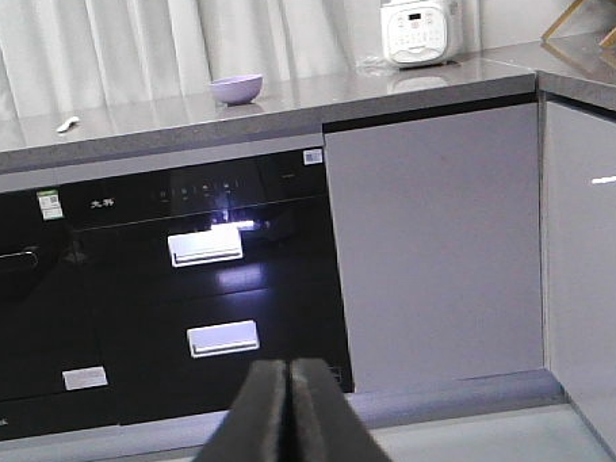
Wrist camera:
Input: i need the depth for the lilac bowl located at <234, 88>
I need it in m.
Output: 1.57 m.
Input: Would the point at <49, 118> be more than 3 m from the camera in this shot?
Output: No.
Input: How much distance separates the camera from the spot located at <419, 4> in m?
Output: 1.72 m.
Input: Answer this for the image: the point at <371, 331> closer to the camera than the point at <559, 8>?
Output: Yes.
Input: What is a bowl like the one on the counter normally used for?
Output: It is normally used for holding or serving food.
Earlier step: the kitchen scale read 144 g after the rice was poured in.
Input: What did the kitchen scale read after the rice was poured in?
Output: 144 g
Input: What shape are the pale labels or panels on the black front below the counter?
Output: They are rectangular.
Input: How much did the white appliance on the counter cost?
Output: I can't tell its price from the photo.
